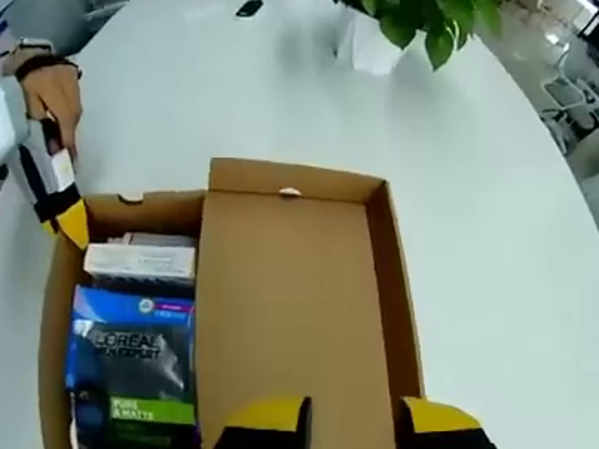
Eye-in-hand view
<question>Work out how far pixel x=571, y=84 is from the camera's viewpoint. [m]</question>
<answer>1.624 metres.</answer>
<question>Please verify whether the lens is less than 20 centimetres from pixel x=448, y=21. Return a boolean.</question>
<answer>False</answer>
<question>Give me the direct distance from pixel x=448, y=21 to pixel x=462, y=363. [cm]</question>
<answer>50.2 centimetres.</answer>
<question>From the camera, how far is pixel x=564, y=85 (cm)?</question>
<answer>167.4 centimetres.</answer>
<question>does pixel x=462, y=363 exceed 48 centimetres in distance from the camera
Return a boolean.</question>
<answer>False</answer>
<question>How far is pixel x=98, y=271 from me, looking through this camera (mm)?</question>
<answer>252 millimetres.</answer>
